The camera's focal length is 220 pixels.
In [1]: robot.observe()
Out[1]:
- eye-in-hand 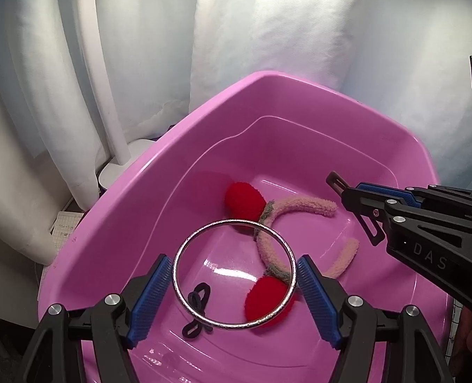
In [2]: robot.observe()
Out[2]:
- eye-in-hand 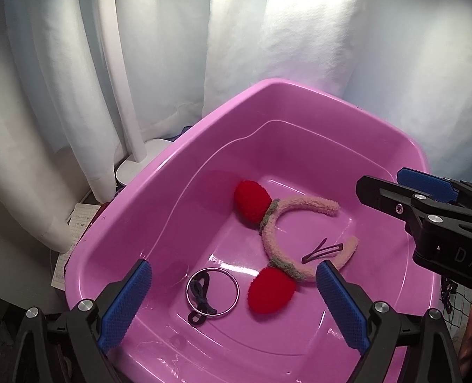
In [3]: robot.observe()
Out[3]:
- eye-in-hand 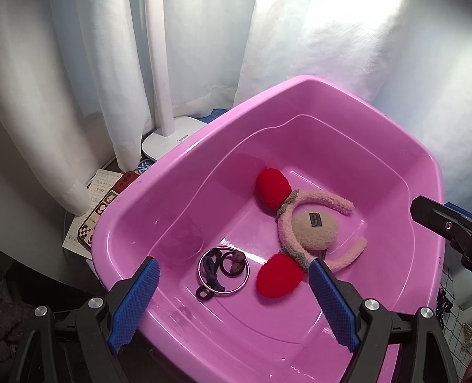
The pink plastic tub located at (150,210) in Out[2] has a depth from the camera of 17 centimetres.
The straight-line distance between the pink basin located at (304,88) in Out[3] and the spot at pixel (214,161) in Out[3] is 18 centimetres.
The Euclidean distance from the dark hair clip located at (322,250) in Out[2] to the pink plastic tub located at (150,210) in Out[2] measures 25 centimetres.
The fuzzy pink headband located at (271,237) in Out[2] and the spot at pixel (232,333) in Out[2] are 14 centimetres apart.
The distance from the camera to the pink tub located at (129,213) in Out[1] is 13 centimetres.
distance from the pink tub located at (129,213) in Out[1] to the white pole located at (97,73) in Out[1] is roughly 24 centimetres
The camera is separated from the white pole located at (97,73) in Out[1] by 22 centimetres.
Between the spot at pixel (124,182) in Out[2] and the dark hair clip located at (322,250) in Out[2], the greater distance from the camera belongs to the spot at pixel (124,182) in Out[2].
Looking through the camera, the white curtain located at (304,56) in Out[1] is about 22 centimetres away.
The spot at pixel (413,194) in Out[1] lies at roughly 12 centimetres from the camera.
